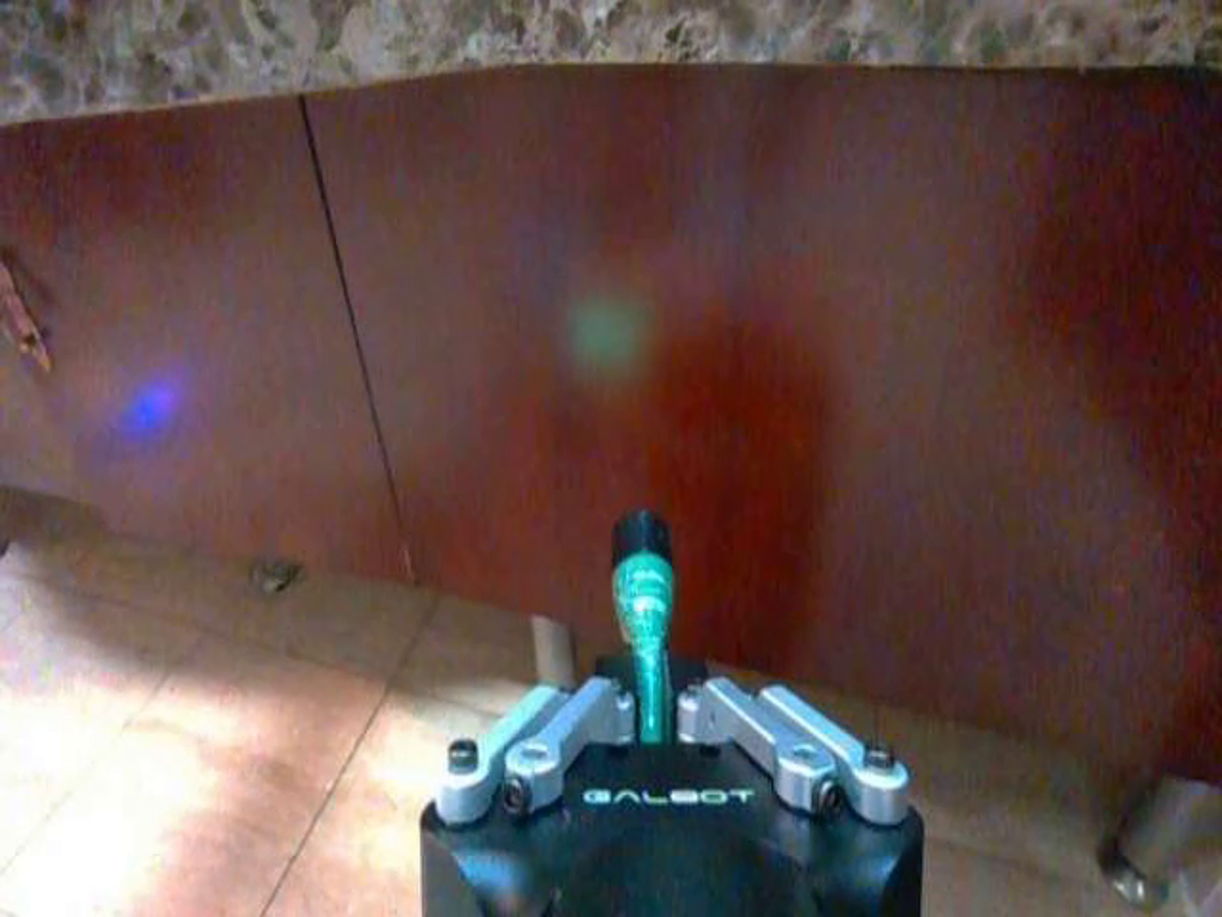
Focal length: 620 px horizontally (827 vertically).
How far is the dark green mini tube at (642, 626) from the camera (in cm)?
21.1
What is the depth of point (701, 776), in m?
0.13
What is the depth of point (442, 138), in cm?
42.0
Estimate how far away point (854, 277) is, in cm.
38.1
